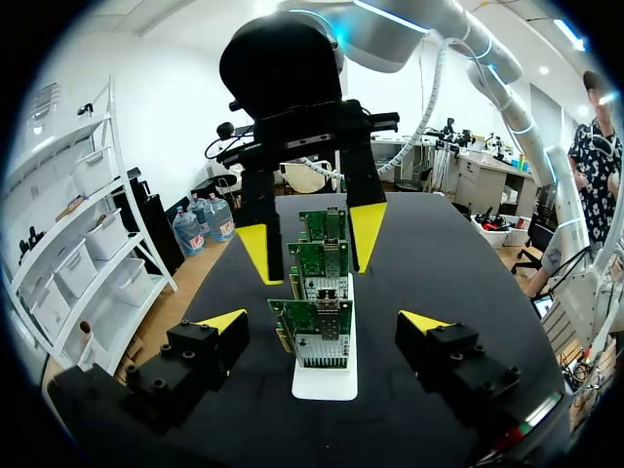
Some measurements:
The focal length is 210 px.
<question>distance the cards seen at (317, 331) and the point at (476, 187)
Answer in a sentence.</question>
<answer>The segment joining the cards seen at (317, 331) and the point at (476, 187) has a length of 204.2 cm.</answer>
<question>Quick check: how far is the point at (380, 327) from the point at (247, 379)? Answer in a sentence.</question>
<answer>The point at (247, 379) lies at a distance from the point at (380, 327) of about 20.7 cm.</answer>
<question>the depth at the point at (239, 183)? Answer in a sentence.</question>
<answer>From where the picture was taken, the point at (239, 183) is about 203.7 cm away.</answer>
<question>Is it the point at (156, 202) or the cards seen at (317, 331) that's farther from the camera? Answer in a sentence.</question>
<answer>In this photo, of the point at (156, 202) and the cards seen at (317, 331), the more distant one is the point at (156, 202).</answer>
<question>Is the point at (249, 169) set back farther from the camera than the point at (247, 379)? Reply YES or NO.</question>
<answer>NO</answer>
